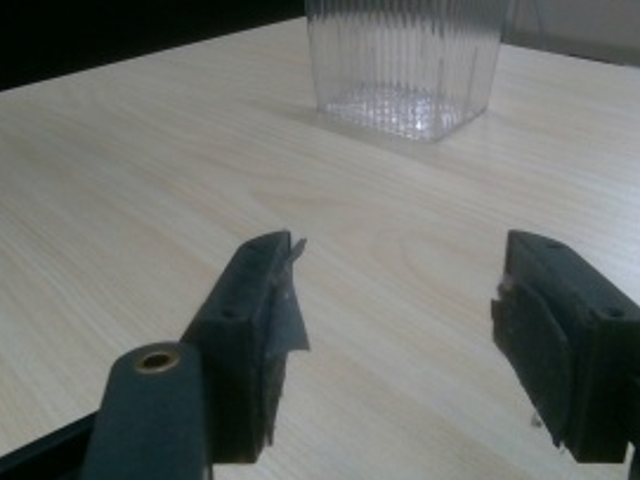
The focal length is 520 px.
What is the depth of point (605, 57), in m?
1.450
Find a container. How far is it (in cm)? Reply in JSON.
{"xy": [405, 8], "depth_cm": 28.1}
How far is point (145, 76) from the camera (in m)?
0.434
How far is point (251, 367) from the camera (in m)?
0.071
